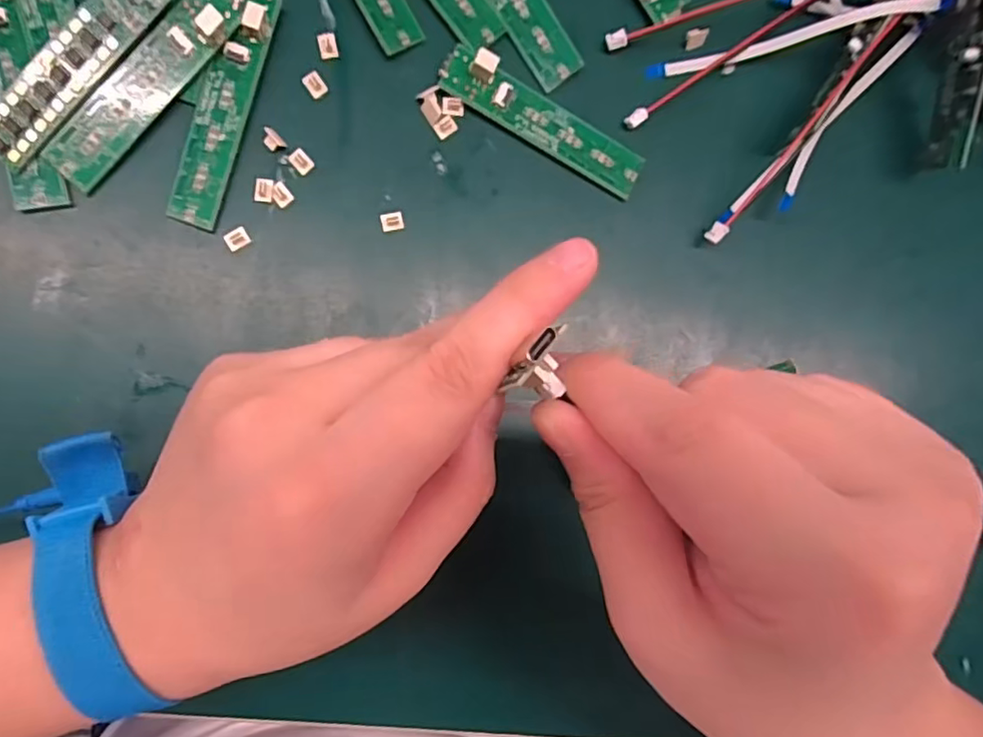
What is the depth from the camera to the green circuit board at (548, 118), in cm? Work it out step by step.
Edges: (445, 59), (639, 177)
Physical span parallel to the image plane ≈ 8.5 cm
Apparent span = √((639 - 445)² + (177 - 59)²) = 227 px
Focal length ≈ 580 px
Distance from the camera = focal length · physical span / apparent span = 580 · 8.5 / 227 = 21.7 cm
